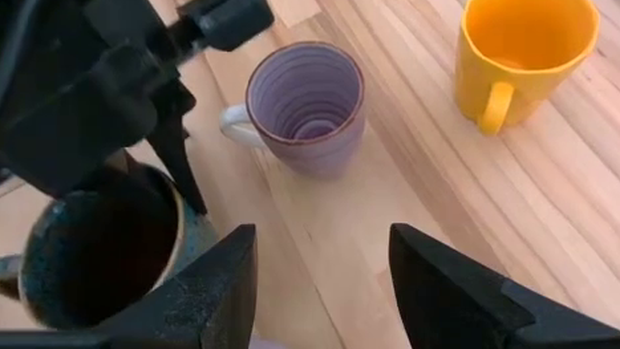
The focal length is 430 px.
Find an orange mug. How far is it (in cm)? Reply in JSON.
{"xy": [527, 36], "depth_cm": 34.8}
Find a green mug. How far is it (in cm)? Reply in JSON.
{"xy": [102, 254], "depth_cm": 27.4}
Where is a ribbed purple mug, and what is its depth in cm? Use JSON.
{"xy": [298, 118], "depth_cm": 38.5}
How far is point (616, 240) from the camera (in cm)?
32.3
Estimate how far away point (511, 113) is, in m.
0.344
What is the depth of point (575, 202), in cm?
33.9
